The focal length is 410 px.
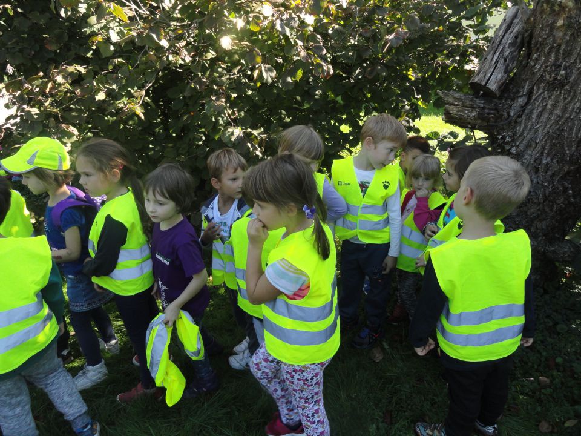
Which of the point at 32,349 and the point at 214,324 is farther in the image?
the point at 214,324

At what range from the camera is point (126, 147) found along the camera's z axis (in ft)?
11.8

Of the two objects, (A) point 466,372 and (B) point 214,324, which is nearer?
(A) point 466,372

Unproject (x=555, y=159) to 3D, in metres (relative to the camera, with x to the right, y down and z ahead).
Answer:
(1.86, -0.41, 2.88)

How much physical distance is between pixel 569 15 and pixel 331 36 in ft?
5.09

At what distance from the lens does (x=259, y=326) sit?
250 centimetres

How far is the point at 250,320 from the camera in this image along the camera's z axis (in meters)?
2.81

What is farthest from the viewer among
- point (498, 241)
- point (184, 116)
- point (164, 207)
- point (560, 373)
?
point (184, 116)

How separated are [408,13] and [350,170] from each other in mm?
1474

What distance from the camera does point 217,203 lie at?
272 cm

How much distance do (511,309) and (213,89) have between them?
2.53 meters

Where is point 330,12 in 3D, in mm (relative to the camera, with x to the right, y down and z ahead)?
(304, -1575, 3133)

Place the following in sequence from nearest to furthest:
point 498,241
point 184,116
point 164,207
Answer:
point 498,241 → point 164,207 → point 184,116

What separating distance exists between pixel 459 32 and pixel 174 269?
3231mm

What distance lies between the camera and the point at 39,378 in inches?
87.0

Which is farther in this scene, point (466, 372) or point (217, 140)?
point (217, 140)

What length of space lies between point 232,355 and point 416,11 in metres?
3.13

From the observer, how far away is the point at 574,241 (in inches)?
120

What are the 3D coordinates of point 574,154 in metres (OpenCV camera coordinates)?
(1.97, -0.44, 2.83)

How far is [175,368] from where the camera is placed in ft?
8.12

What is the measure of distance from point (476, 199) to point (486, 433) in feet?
4.92

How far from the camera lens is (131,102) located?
10.4 ft

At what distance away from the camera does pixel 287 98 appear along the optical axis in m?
3.74
